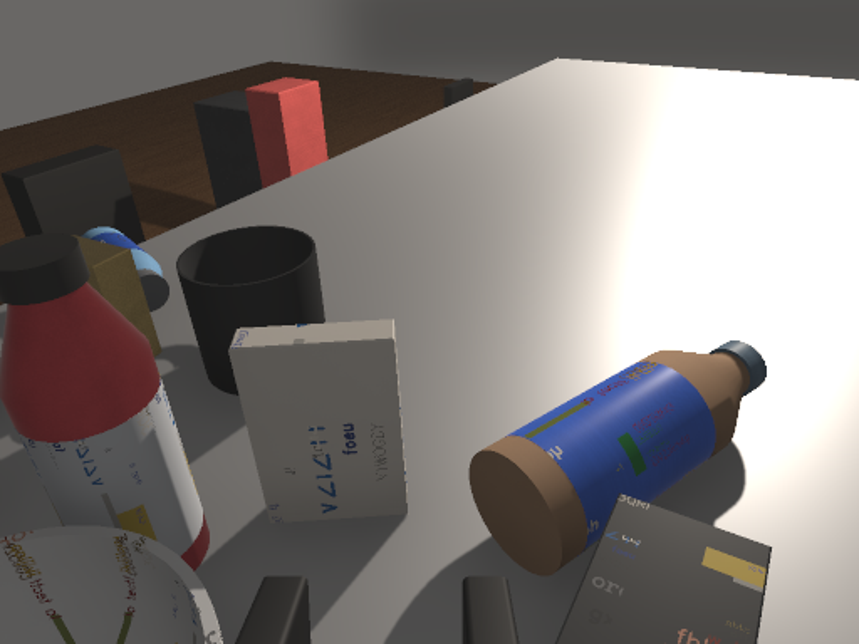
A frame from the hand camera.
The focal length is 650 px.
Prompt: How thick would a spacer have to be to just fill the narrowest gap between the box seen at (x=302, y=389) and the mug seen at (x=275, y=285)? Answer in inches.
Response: 3 in

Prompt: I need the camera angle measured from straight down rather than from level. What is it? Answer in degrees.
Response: 58°

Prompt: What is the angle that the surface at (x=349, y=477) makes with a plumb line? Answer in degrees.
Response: 0°

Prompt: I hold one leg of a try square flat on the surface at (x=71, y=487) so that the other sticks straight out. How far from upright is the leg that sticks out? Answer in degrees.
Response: 90°

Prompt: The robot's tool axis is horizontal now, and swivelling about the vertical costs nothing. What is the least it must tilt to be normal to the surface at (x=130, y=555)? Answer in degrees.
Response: 2°

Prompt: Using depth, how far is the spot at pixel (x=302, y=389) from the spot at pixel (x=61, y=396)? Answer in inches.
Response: 4 in

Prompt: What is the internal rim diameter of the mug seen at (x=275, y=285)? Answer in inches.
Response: 3 in

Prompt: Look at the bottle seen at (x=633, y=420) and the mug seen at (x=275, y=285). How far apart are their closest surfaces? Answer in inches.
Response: 6 in

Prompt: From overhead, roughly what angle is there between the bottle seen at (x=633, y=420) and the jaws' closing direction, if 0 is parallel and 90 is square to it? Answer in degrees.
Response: 37°

